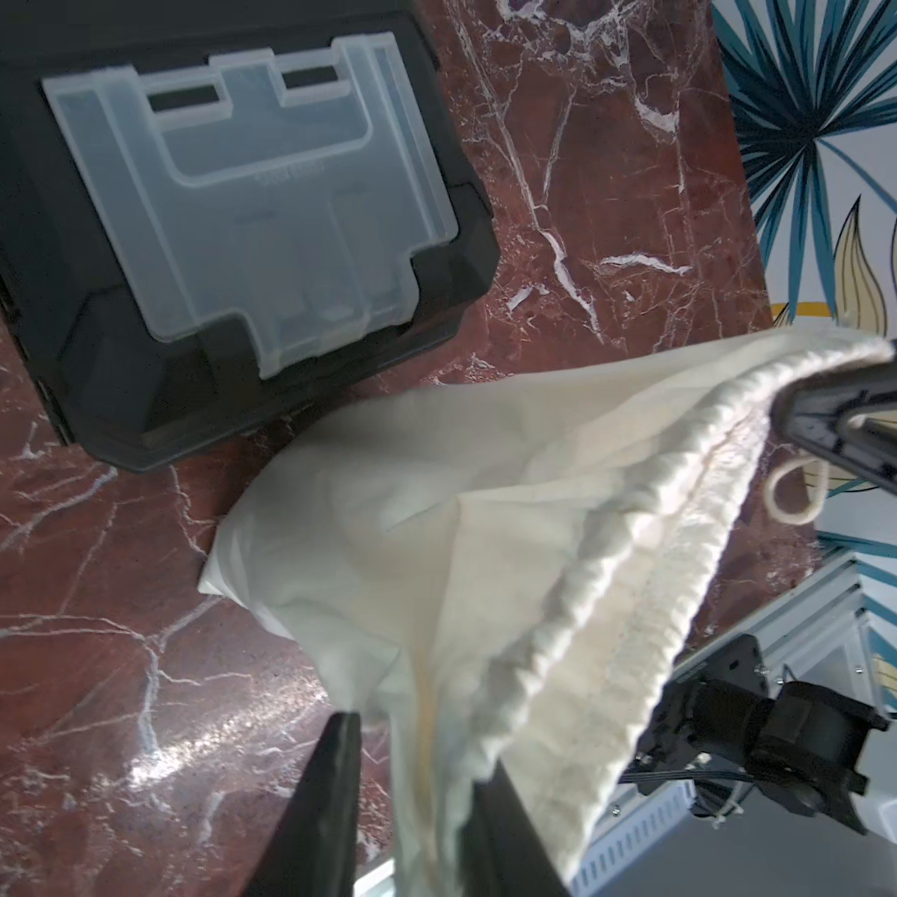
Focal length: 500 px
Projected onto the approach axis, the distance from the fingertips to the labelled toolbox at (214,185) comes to 13.3 cm.
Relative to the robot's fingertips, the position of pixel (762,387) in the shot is higher.
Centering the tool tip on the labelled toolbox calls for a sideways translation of 6.5 cm to the left.
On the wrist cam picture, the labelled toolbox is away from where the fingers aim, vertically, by 8.5 cm up.
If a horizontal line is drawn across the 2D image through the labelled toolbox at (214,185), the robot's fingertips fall below it.
